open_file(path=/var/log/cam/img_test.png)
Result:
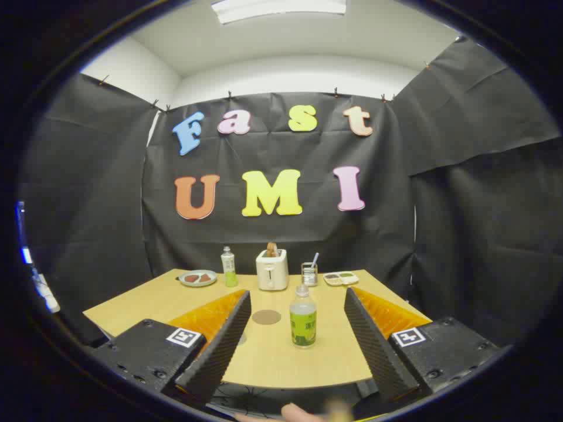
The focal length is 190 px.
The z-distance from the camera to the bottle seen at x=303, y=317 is 0.341 metres.
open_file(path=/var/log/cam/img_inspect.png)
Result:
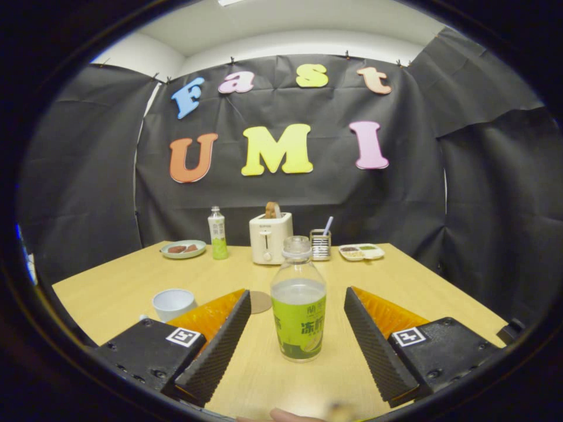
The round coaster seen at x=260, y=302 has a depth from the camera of 0.370 metres.
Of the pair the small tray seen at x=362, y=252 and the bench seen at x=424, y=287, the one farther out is the small tray.
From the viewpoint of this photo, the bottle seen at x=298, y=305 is 0.163 metres away.
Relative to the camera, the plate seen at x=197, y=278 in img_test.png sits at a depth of 0.842 metres.
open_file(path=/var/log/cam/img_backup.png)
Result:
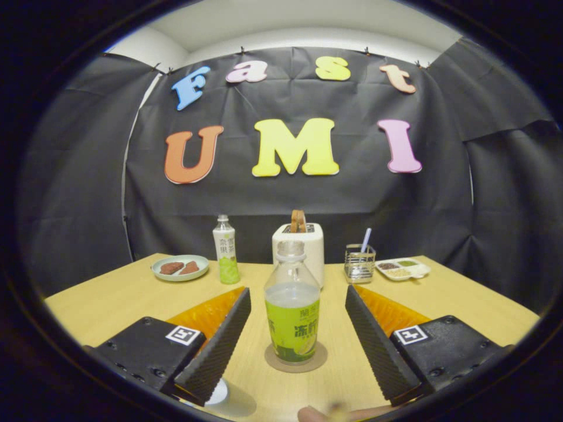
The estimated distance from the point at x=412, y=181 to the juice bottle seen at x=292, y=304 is 0.767 metres.
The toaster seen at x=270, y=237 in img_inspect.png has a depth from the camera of 0.593 metres.
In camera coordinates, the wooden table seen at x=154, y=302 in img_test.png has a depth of 0.530 metres.
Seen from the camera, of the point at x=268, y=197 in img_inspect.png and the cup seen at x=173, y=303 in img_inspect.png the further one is the point at x=268, y=197 in img_inspect.png.
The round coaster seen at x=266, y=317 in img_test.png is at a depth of 0.525 metres.
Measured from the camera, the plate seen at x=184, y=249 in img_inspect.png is 0.719 metres away.
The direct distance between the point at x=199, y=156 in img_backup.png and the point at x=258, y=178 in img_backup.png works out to 0.306 metres.
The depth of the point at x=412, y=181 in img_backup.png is 0.648 metres.
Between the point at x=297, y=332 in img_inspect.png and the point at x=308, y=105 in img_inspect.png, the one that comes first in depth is the point at x=297, y=332 in img_inspect.png.
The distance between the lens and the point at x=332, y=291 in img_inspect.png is 0.392 metres.
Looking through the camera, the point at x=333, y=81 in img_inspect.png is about 0.814 metres away.
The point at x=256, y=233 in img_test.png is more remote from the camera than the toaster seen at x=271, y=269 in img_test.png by 0.300 metres.
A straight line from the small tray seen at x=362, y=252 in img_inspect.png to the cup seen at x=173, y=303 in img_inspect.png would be 0.588 metres long.
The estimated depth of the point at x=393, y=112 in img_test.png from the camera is 1.034 metres.
